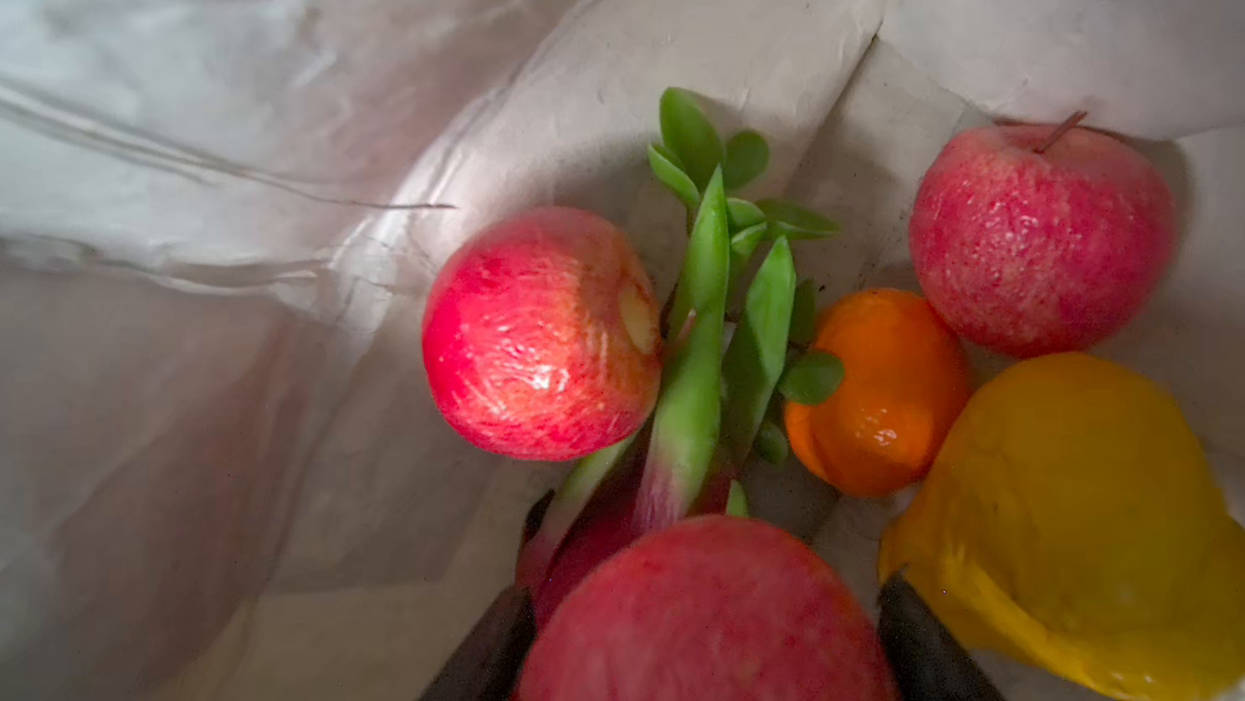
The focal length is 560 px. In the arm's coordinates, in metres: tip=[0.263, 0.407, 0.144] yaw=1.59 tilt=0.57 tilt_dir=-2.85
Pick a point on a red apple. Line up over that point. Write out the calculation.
Red apple: at (707, 662)
Going straight down, the gripper lands at: (691, 611)
Offset right in the image ≈ 0.006 m
Offset up in the image ≈ 0.006 m, ignoring height (the point only appears below the landing spot because of the viewpoint)
Image right, in the arm's axes = (cos(yaw), sin(yaw)) = (cos(1.59), sin(1.59)) = (-0.019, 1.000)
Image up, in the arm's axes = (-sin(yaw), cos(yaw)) = (-1.000, -0.019)
Move = offset right × image right + offset up × image up = 0.006 × (-0.019, 1.000) + 0.006 × (-1.000, -0.019) = (-0.006, 0.006) m
New position = tip + move = (0.263, 0.407) + (-0.006, 0.006) = (0.257, 0.413) m
Distance to move = √((-0.006)² + 0.006²) = 0.008 m
Already lined up (within 0.02 m)? 0.008 < 0.02, so yes
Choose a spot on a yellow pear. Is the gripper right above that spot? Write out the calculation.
Yellow pear: at (1079, 528)
Going straight down, the gripper lands at: (691, 611)
Offset right in the image ≈ 0.070 m
Offset up in the image ≈ 0.008 m
Image right, in the arm's axes = (cos(yaw), sin(yaw)) = (cos(1.59), sin(1.59)) = (-0.019, 1.000)
Image up, in the arm's axes = (-sin(yaw), cos(yaw)) = (-1.000, -0.019)
Move = offset right × image right + offset up × image up = 0.070 × (-0.019, 1.000) + 0.008 × (-1.000, -0.019) = (-0.009, 0.070) m
New position = tip + move = (0.263, 0.407) + (-0.009, 0.070) = (0.254, 0.477) m
Distance to move = √((-0.009)² + 0.070²) = 0.071 m
Lined up (within 0.02 m)? 0.071 ≥ 0.02, so no
